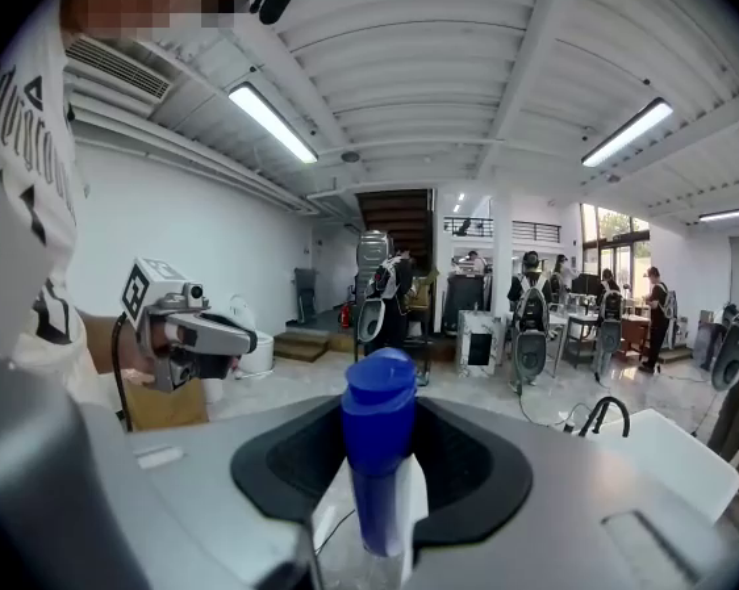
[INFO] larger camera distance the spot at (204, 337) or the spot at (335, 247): the spot at (335, 247)
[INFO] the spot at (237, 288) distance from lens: 2.62 metres
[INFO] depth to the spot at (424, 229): 3.82 metres
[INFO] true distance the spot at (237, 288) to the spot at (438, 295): 3.06 metres
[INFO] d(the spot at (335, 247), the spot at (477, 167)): 4.16 metres
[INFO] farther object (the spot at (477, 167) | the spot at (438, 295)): the spot at (438, 295)
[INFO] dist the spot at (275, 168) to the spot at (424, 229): 2.86 metres
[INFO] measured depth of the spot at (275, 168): 2.61 metres
